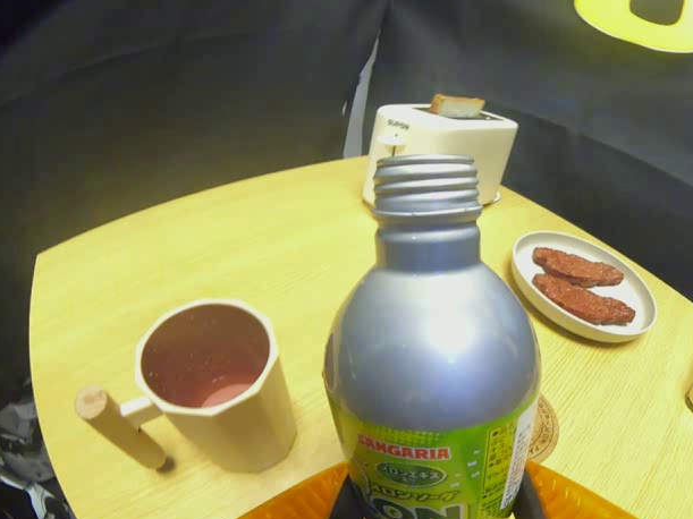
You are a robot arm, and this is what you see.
Operator: Measure how much further back the spot at pixel (157,184) is relative to the spot at pixel (560,267). (Unit: centimeters) Number only.
Robot: 45.3
Operator: Identify the one closer to the camera: the spot at pixel (214,416) or the spot at pixel (272,134).
Robot: spot at pixel (214,416)
Operator: How much distance separates the camera from the spot at pixel (556,99) (centimeters)? Number only.
Robot: 55.7
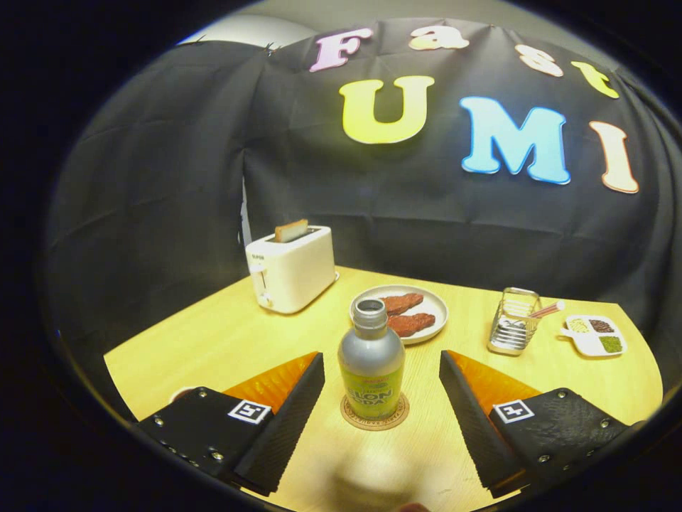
Operator: Measure how much further back the spot at pixel (388,277) is relative to the spot at pixel (493,314). (Unit: centimeters) Number only.
Robot: 22.0
Operator: Identify the one closer to the camera: the spot at pixel (538,262) or the spot at pixel (275,116).
Robot: spot at pixel (538,262)
Operator: How much distance separates the camera from the spot at pixel (299,211) (centimeters)? Number only.
Robot: 83.9
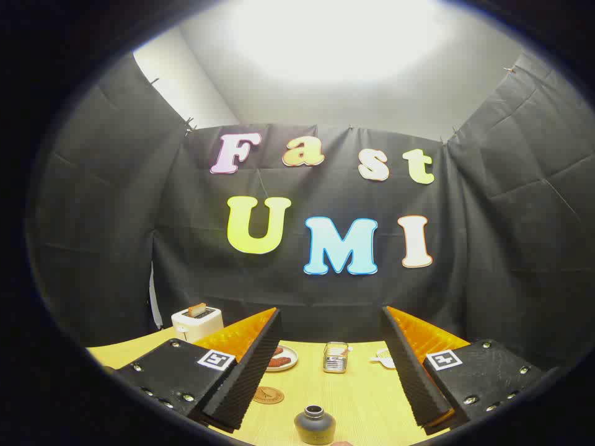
Operator: Identify the one closer to the camera: the spot at pixel (322,176) or the spot at pixel (377,88).
Robot: spot at pixel (322,176)
Operator: How much distance separates the camera from the spot at pixel (253,262) (centimeters)? Number only.
Robot: 88.4
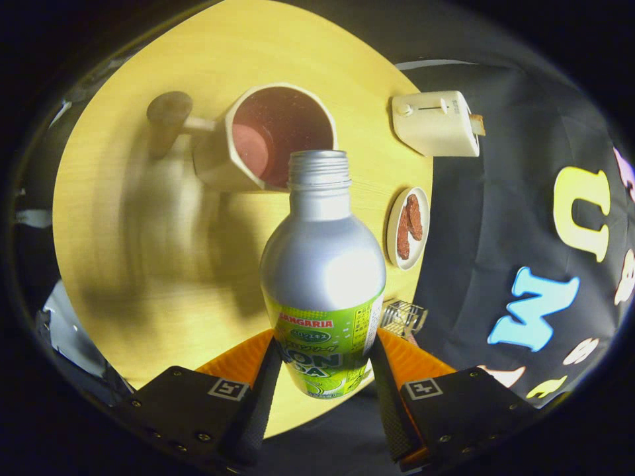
Operator: Identify the one closer to the camera: the spot at pixel (194,365) or the spot at pixel (317,269).
Robot: spot at pixel (317,269)
Operator: How much distance separates the camera from the spot at pixel (156,209) (centimeters)? Number only.
Robot: 16.6
